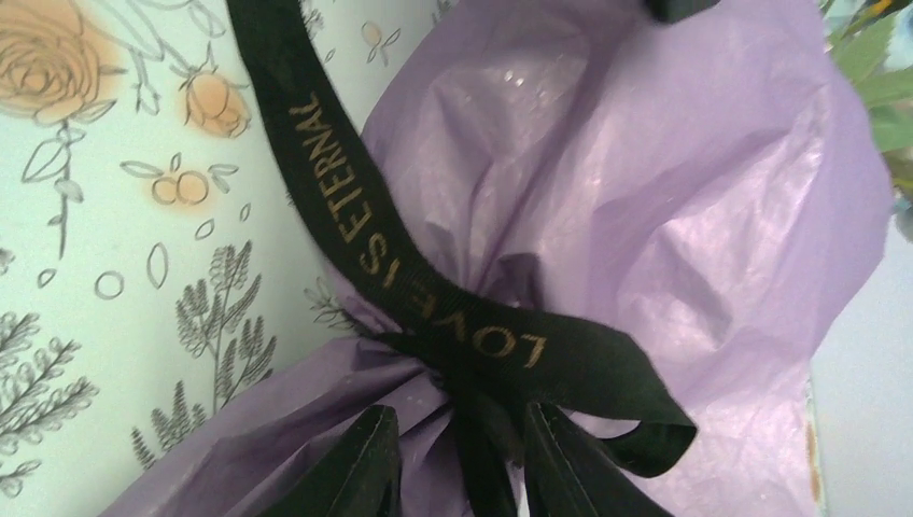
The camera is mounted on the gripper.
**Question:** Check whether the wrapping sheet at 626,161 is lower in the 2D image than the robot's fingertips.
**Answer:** No.

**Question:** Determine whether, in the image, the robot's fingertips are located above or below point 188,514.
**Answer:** Above.

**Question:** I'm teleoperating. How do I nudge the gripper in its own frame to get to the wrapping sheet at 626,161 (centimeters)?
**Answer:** Right: 3.9 centimeters, up: 4.5 centimeters, forward: 4.5 centimeters.

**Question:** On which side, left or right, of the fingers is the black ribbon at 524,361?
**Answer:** Right.

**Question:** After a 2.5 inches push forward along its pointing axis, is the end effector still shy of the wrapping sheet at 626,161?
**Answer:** No.

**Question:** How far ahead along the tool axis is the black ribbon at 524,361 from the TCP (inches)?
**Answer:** ~0.6 inches.

